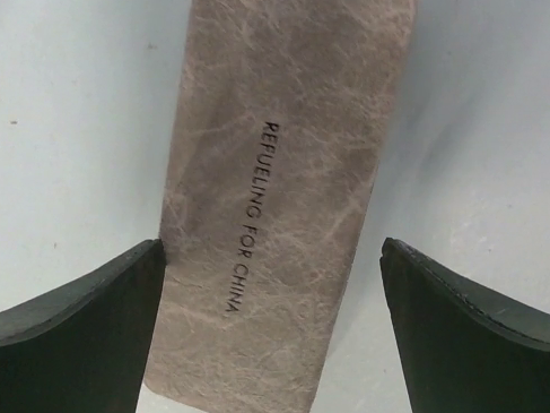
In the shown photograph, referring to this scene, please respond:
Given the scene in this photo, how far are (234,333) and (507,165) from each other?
0.118 metres

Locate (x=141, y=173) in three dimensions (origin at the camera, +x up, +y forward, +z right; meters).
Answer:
(0.014, 0.191, -0.058)

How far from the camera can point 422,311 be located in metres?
0.110

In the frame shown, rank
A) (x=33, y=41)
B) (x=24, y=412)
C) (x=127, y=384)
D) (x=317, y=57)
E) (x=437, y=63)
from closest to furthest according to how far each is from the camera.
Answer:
(x=24, y=412)
(x=127, y=384)
(x=317, y=57)
(x=437, y=63)
(x=33, y=41)

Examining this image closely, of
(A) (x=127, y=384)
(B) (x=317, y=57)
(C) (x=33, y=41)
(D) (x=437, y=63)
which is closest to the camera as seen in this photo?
(A) (x=127, y=384)

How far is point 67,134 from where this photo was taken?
192 mm

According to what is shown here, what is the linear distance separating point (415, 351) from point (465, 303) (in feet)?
0.104

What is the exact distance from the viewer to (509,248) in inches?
6.69

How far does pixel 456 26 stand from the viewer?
0.155 meters

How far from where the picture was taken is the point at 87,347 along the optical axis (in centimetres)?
9.1

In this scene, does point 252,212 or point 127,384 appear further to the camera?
point 252,212

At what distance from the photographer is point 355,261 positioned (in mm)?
182

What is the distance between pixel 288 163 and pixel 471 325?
0.259 feet

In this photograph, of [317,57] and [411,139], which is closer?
[317,57]

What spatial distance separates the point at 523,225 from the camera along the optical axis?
0.167m

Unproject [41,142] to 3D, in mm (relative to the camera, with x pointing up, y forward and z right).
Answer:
(29, 195, -104)

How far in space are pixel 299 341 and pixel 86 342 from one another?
0.082 metres

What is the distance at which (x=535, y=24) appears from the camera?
151mm

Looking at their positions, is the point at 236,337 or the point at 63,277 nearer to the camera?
the point at 236,337

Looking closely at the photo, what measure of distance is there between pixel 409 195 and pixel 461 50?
5.6cm

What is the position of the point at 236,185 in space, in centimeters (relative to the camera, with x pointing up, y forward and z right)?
(0.7, 14.9, -1.3)

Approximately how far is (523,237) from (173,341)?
0.455 ft

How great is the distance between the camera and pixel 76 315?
86 millimetres
